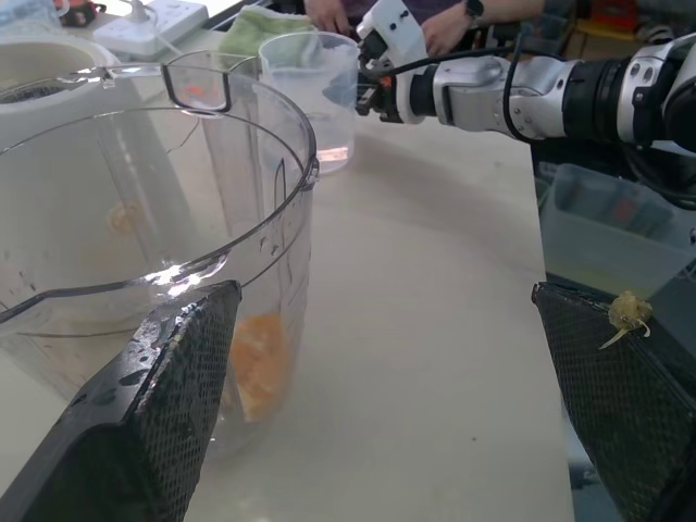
The offset in depth of the point at (454, 458) relative to the point at (573, 359) is 0.169 m.
The straight-line distance between the point at (454, 458) and the point at (261, 122) is 0.214 m.
In this photo, of the point at (47, 76) and the point at (261, 122), the one closer to the camera is the point at (261, 122).
From the lens, the point at (395, 171) is about 0.452 m away.
